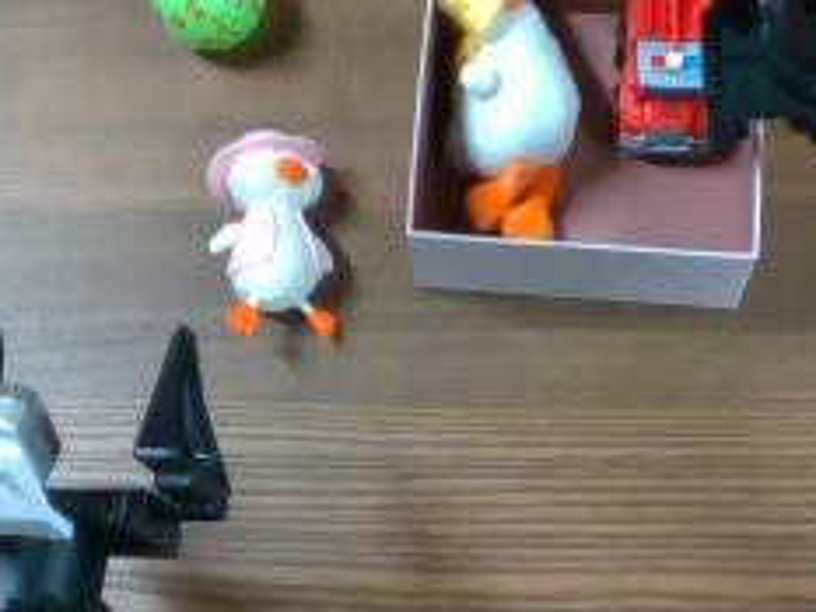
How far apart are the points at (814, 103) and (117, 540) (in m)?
0.385
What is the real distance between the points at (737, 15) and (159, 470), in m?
0.353
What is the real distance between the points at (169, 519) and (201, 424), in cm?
4.5
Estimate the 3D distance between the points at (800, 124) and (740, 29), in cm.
5.5
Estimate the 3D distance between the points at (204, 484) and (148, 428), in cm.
3.7
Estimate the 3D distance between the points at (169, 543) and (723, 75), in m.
0.345
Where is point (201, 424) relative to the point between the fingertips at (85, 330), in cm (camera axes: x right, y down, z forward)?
5.7, 4.3, -1.5
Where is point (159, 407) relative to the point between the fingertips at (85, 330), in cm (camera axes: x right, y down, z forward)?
4.6, 3.3, -5.0
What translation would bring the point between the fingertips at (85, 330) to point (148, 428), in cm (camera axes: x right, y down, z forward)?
4.3, 4.1, -5.9
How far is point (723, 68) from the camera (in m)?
0.786
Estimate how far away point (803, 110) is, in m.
0.778
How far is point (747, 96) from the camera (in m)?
0.782
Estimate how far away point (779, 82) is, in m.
0.775
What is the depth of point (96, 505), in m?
0.680
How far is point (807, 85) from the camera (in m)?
0.757
